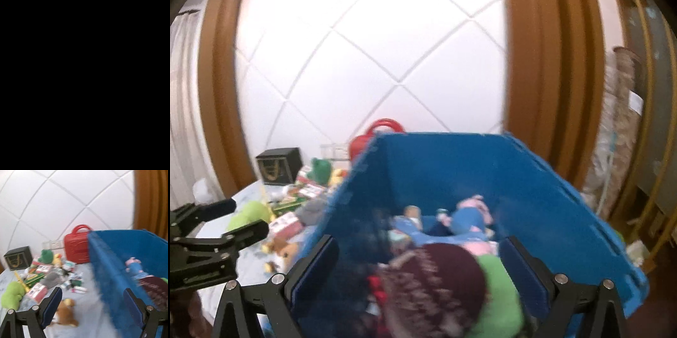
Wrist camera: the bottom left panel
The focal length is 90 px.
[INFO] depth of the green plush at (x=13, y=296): 0.374 m
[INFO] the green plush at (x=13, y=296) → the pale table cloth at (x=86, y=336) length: 0.427 m
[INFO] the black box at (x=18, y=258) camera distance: 0.711 m
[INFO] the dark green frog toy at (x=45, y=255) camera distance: 0.679 m
